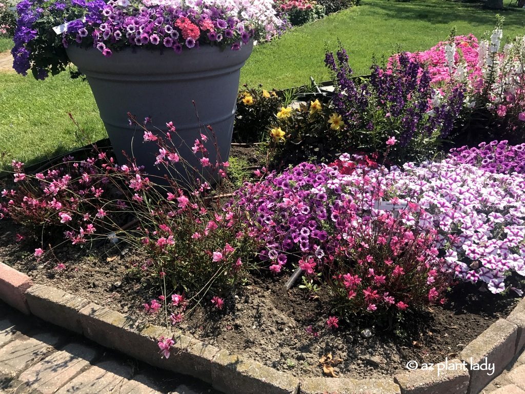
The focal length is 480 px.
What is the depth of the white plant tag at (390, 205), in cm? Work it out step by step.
Edges: (374, 205), (406, 206)
Actual size ≈ 20.2 cm
Size in the image = sqrt((406 - 374)^2 + (206 - 205)^2) = 32 px
Depth = focal length * actual size / size in the image = 480 * 20.2 / 32 = 303.0 cm
